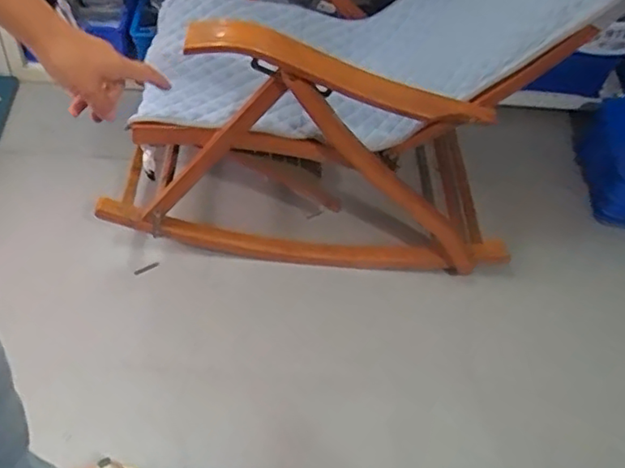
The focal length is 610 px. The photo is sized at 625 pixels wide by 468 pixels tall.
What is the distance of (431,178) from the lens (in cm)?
156.8

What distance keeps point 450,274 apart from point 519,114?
664 millimetres

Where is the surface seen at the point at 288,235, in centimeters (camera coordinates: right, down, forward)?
(-6.5, -0.1, 157.6)

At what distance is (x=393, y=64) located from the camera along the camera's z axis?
1410mm

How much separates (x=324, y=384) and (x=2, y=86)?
1.225m

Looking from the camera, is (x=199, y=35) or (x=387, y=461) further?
(x=387, y=461)

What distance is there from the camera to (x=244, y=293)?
1.375 meters

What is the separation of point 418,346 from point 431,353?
0.029 meters

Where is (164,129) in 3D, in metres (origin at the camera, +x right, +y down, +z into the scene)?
(-0.289, -0.204, 1.164)

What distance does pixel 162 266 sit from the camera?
139.6cm

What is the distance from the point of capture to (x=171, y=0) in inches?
55.51

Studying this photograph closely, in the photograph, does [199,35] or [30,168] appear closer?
[199,35]

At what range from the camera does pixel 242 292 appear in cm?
137.6

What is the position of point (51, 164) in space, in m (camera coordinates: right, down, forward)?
(-0.684, -0.182, 1.549)

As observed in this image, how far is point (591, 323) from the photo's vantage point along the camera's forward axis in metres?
1.727

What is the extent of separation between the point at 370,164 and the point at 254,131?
0.240 meters

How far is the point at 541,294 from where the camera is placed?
4.673 feet

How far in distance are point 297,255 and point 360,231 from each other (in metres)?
0.196

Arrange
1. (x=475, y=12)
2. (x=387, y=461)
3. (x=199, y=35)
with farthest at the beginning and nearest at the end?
(x=475, y=12)
(x=387, y=461)
(x=199, y=35)

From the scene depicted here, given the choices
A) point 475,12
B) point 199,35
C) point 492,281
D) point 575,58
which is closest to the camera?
point 199,35

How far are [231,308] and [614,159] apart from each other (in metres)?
1.037

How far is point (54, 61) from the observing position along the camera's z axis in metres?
0.486

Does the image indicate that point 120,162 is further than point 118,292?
Yes
